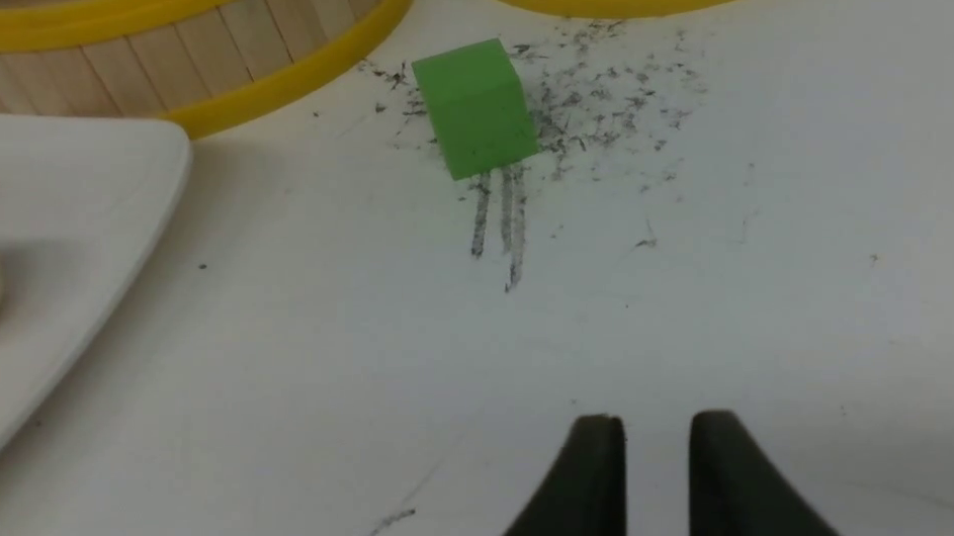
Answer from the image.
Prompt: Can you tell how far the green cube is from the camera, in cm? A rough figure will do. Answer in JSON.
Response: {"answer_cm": 34}

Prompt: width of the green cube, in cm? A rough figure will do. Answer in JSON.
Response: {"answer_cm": 4}

